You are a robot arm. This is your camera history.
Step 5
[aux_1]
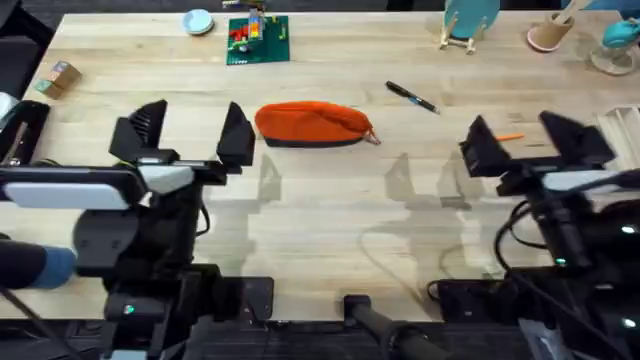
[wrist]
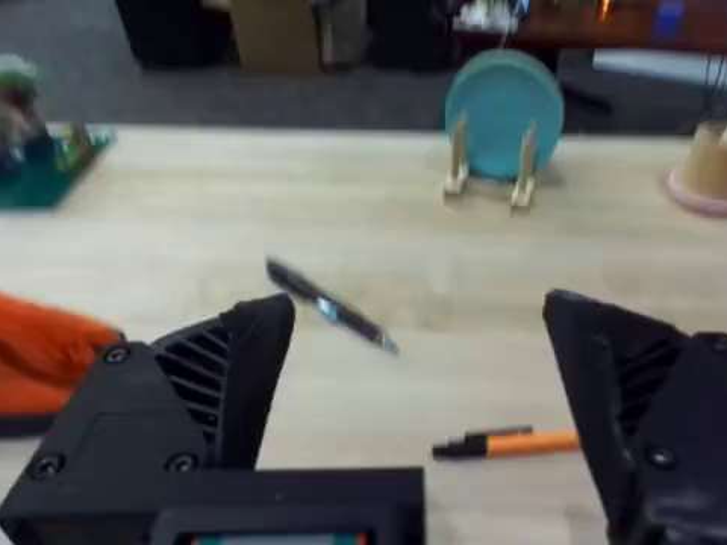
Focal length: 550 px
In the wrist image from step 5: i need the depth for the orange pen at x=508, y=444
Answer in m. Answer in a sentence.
The orange pen at x=508, y=444 sits about 0.329 m away.
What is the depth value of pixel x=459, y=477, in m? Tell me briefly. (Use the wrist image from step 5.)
0.325 m from the camera.
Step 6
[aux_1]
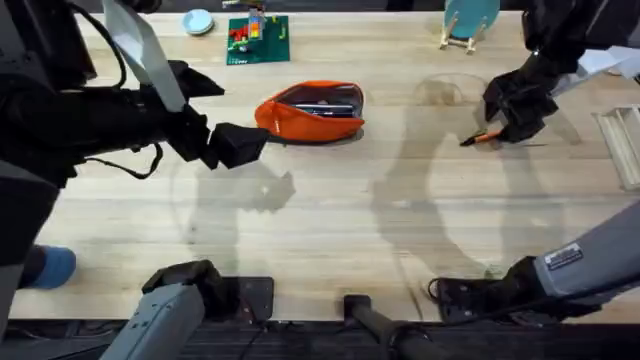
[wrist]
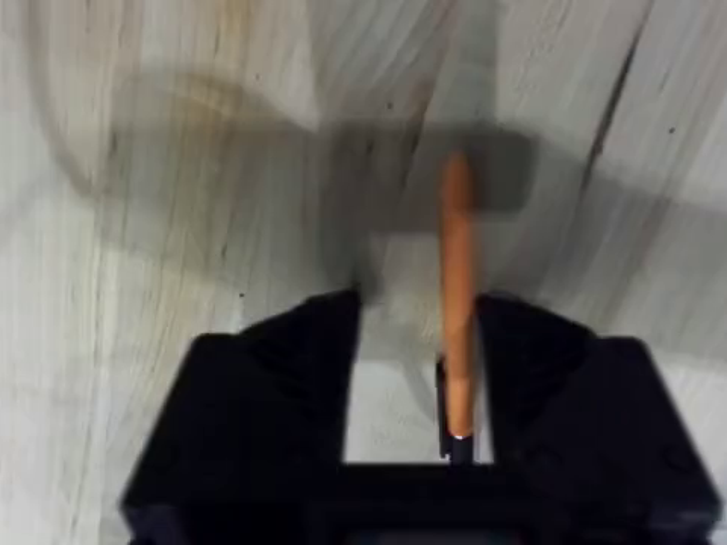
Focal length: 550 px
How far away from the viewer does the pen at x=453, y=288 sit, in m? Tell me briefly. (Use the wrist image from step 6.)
Around 0.196 m.
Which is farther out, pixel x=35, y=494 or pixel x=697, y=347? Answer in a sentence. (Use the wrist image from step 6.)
Pixel x=35, y=494 is further away.
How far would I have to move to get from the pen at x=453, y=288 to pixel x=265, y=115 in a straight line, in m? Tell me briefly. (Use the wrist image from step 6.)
Roughly 0.085 m in a straight line.
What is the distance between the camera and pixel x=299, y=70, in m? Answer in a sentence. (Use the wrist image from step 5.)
The camera is 3.202 m from pixel x=299, y=70.
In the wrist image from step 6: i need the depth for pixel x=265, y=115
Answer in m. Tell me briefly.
Somewhere near 0.177 m.
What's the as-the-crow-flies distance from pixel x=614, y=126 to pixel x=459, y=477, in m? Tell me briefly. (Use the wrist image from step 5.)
Straight line: 2.513 m.
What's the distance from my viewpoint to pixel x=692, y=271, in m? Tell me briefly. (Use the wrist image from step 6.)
Somewhere near 0.192 m.
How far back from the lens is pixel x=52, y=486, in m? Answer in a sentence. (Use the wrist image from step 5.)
I'd estimate 0.111 m.
